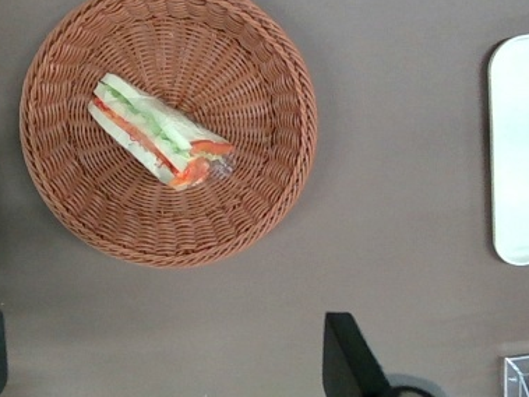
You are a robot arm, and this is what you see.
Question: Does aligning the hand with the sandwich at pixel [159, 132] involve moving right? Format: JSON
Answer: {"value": false}

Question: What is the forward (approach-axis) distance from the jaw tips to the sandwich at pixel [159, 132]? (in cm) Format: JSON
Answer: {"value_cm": 33.0}

